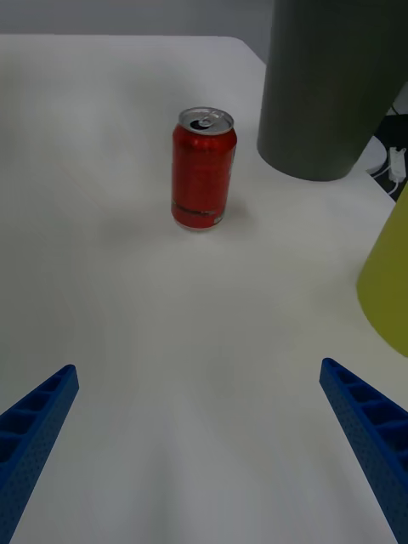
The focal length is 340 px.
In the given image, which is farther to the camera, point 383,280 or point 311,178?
point 311,178

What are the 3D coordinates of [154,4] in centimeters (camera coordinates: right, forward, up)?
(-17.0, 121.1, 99.1)

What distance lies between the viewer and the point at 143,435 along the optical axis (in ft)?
0.837

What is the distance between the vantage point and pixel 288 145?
47.0cm

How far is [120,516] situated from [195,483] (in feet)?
0.178

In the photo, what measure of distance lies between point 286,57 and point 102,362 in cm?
40.6

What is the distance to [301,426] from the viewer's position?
27.3cm

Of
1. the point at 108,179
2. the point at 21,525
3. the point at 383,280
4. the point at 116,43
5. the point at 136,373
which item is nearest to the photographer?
the point at 21,525

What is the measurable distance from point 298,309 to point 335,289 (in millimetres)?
55

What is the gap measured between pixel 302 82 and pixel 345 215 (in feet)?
0.577

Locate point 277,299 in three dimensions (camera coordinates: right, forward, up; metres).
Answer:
(0.081, 0.353, -0.026)

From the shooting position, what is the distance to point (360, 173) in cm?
51.8

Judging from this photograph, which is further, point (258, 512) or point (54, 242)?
point (54, 242)

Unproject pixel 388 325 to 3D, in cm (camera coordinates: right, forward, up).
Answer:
(18.3, 32.2, -4.9)

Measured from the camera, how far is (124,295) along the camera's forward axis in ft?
1.103

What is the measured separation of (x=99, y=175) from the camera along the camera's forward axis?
0.456 m

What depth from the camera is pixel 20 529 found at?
0.211m

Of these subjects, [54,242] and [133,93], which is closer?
[54,242]

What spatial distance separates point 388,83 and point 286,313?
0.955 feet

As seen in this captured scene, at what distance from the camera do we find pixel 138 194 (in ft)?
1.446

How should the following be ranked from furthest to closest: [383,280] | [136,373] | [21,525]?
[383,280], [136,373], [21,525]

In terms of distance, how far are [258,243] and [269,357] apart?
14.8cm

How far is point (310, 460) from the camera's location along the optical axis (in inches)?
10.15
